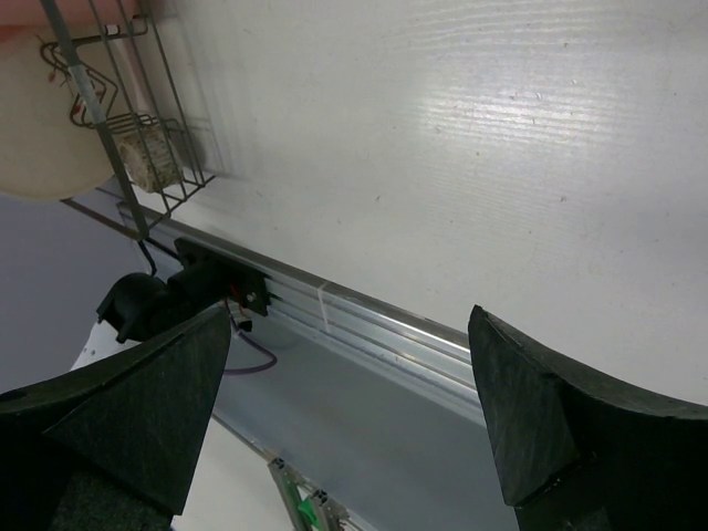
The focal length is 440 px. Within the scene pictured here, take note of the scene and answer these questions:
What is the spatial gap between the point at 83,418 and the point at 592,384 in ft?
0.30

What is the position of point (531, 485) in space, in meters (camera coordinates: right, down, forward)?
(0.036, 0.048, 0.092)

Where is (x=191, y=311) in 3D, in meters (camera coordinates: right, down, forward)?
(-0.218, 0.062, 0.553)

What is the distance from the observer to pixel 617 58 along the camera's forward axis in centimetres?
20.8

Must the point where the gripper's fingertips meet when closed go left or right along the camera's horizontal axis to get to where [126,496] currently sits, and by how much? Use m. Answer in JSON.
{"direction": "left", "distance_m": 0.042}

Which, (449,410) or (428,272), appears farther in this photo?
(449,410)

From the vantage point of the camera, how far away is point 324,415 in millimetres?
635

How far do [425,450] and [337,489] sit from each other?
336 mm

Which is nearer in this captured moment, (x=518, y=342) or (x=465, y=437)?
(x=518, y=342)

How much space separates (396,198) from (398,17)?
0.13m

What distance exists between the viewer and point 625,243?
0.25 metres

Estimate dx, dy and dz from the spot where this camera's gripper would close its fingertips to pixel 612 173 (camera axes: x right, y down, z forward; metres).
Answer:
(0.142, -0.068, 0.085)

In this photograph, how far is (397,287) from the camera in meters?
0.40

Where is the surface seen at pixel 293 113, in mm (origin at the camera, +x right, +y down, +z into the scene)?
(-59, -128, 370)

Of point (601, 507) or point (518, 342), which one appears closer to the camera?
point (601, 507)

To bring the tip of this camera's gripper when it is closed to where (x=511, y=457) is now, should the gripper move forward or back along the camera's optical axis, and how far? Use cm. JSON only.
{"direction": "back", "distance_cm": 4.5}

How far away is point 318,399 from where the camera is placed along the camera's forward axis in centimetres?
62.2

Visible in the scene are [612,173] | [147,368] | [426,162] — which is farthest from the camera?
[426,162]

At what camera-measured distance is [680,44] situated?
0.19 metres

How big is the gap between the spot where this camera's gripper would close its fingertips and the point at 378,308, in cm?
28.1

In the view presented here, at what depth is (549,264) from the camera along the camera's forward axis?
286mm

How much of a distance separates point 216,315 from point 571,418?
0.338 feet

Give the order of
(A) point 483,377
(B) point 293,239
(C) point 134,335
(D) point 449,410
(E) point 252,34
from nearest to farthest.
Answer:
(A) point 483,377 < (E) point 252,34 < (D) point 449,410 < (B) point 293,239 < (C) point 134,335

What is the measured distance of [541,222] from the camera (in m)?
0.28

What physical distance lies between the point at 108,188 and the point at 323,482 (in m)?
0.65

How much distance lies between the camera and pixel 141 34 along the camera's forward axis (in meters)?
0.43

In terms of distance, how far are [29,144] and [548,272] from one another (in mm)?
538
